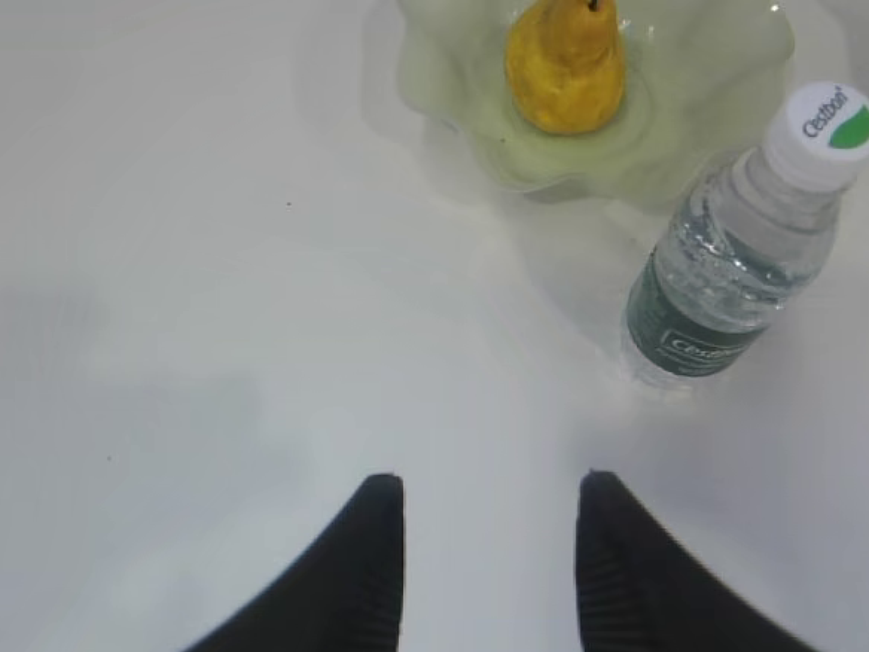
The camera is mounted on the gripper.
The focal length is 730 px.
* **forward distance from the jaw tips along the tool axis to the pear at x=566, y=67 (cm):** 31.0
* **the wavy green plate at x=448, y=90 approach depth from fingertips (cm):** 33.5
* **the wavy green plate at x=448, y=90 left or right of hand:** left
* **the pear at x=566, y=67 sideways distance from gripper (cm):** 4.3 to the right
